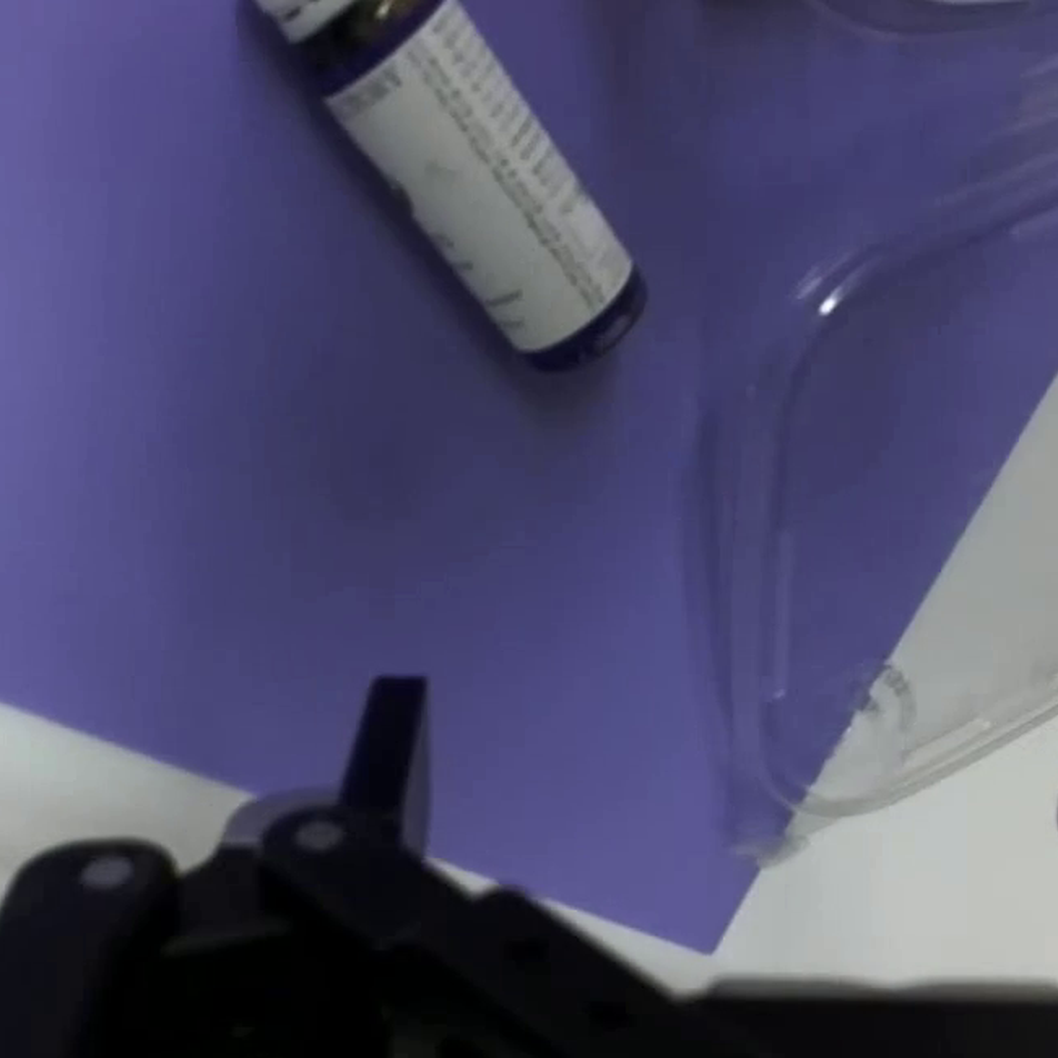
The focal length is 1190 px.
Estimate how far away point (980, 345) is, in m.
0.262
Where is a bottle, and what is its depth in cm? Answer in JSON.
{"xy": [420, 95], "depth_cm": 16.8}
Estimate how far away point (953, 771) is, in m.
0.300
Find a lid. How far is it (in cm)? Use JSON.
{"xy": [975, 522], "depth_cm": 27.7}
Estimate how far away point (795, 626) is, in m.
0.261
